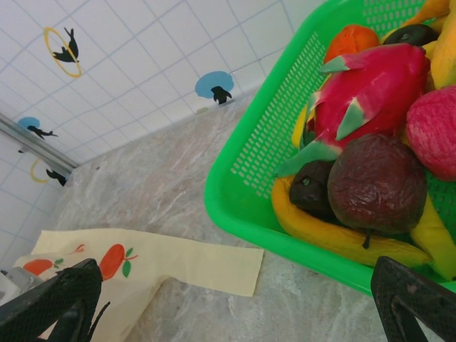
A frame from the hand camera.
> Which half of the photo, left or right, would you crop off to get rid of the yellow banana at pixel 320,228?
Right
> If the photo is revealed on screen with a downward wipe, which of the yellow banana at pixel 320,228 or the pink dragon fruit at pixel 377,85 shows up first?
The pink dragon fruit
